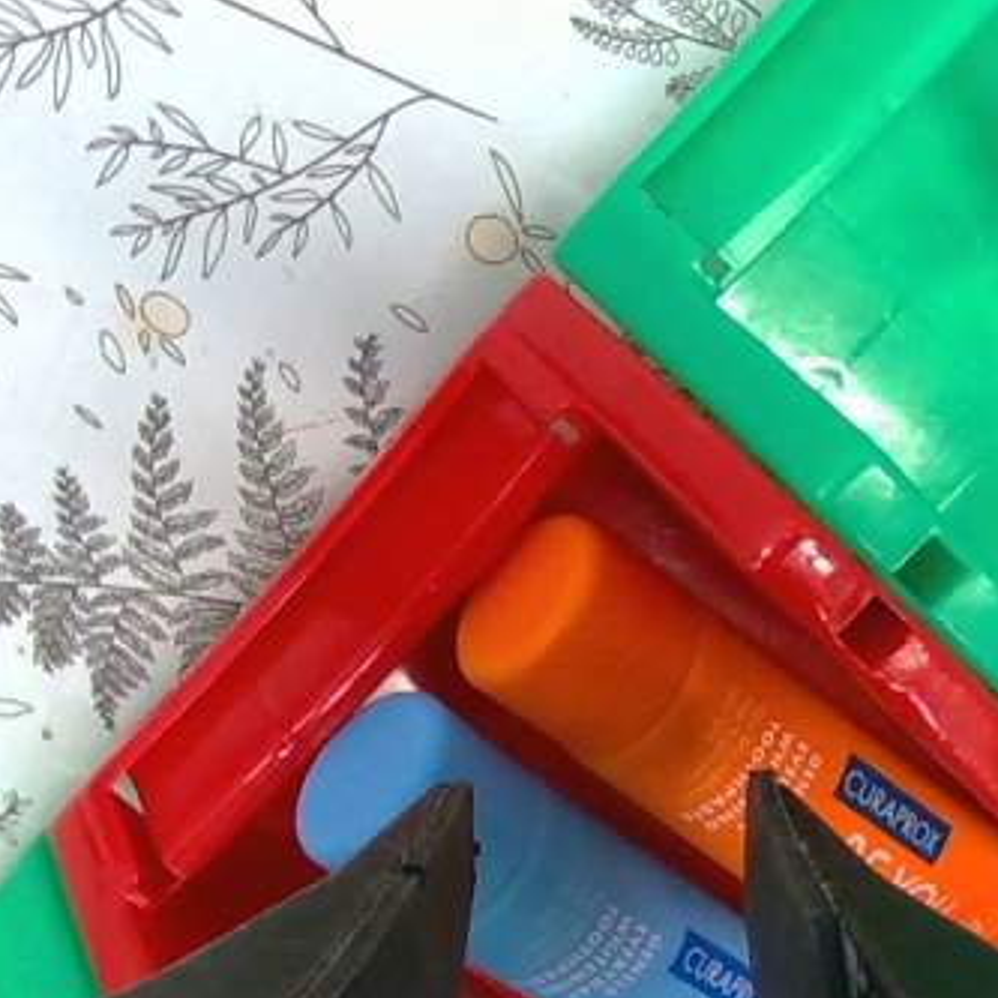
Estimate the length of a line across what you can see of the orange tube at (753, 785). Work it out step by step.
True span ~ 3.0 cm
Edges: (705, 853), (817, 697)
Span in pixels = sqrt((817 - 705)**2 + (853 - 697)**2) = 192 px
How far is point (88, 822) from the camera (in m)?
0.177
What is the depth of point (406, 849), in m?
0.117
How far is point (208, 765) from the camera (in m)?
0.175
